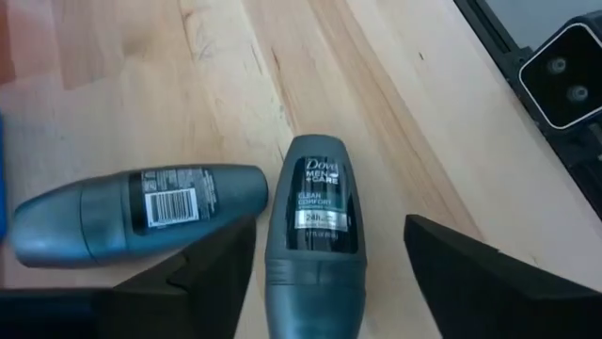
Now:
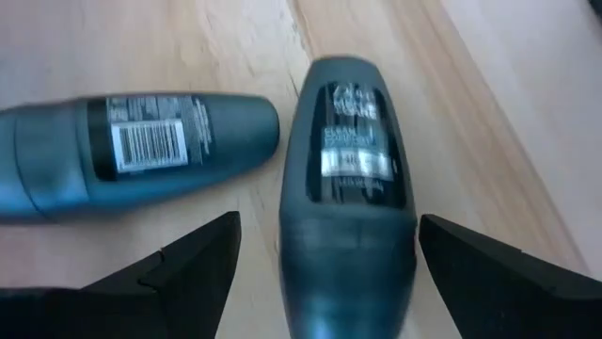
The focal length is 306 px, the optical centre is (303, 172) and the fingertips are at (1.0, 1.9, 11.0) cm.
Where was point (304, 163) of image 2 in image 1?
[284, 218]
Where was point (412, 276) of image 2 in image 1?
[362, 304]
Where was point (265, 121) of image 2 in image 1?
[257, 184]
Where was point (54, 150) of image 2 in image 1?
[105, 213]
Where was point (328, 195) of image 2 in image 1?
[302, 243]
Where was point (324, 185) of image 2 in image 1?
[299, 236]
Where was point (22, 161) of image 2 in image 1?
[84, 222]
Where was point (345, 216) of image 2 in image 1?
[314, 259]
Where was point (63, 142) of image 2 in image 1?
[112, 207]
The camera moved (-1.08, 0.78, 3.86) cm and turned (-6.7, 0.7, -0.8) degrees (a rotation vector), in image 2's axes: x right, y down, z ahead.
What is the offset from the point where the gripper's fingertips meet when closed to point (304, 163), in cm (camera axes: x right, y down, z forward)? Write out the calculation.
Match in image 1: (284, 218)
Lens distortion: small
Without the rotation = (284, 218) rotated by (6.7, -0.7, 0.8) degrees = (280, 182)
Parallax in x = 280 − 304 = -24 px
Pixels from centre = 280 − 303 = -23 px
Depth = (focal length × move right − pixels from centre × move ahead) / parallax = (306 × (-1.08) − (-23) × 3.86) / (-24) = (-330.48 − (-88.78)) / (-24) = -241.7 / (-24) = 10.1 cm
Right of the camera = (x − centre x) × depth / focal length = (304 − 303) × 10.1 / 306 = 0.0 cm
Down from the camera = (y − centre y) × depth / focal length = (163 − 172) × 10.1 / 306 = -0.3 cm
From the fingertips = (right, down, depth) − fingertips = (0.0, -0.3, 10.1) − (1.0, 1.9, 11.0) = (-1.0, -2.2, -0.9) cm
Would closing now pinch that exact spot? no
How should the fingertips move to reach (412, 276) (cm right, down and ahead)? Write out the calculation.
Match in image 1: (362, 304)
Lens distortion: small
Without the rotation = (362, 304) rotated by (6.7, -0.7, 0.8) degrees = (354, 264)
Parallax in x = 354 − 412 = -58 px
Pixels from centre = 354 − 303 = 51 px
Depth = (focal length × move right − pixels from centre × move ahead) / parallax = (306 × (-1.08) − 51 × 3.86) / (-58) = (-330.48 − 196.86) / (-58) = -527.34 / (-58) = 9.1 cm
Right of the camera = (x − centre x) × depth / focal length = (412 − 303) × 9.1 / 306 = 3.2 cm
Down from the camera = (y − centre y) × depth / focal length = (276 − 172) × 9.1 / 306 = 3.1 cm
From the fingertips = (right, down, depth) − fingertips = (3.2, 3.1, 9.1) − (1.0, 1.9, 11.0) = (2.2, 1.2, -1.9) cm
Would closing now pinch that exact spot? maybe
